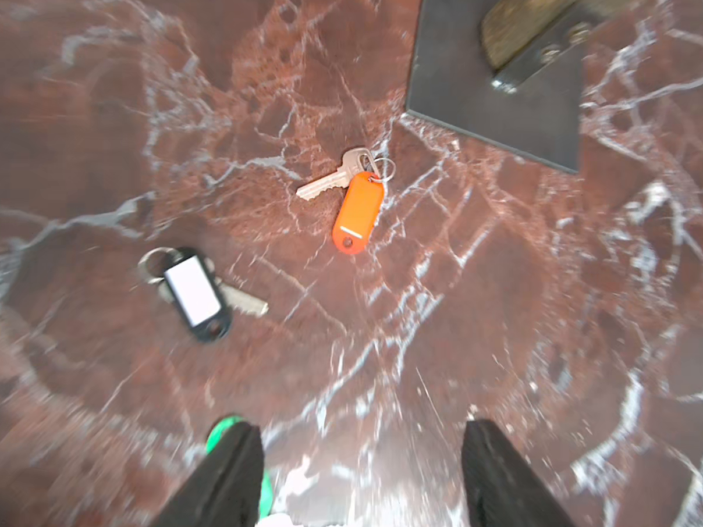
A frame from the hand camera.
What is the remaining forward travel for the fingers to reach the orange-tagged key at pixel (x=357, y=211)? Roughly is fine. Spell it out.
Fifteen centimetres
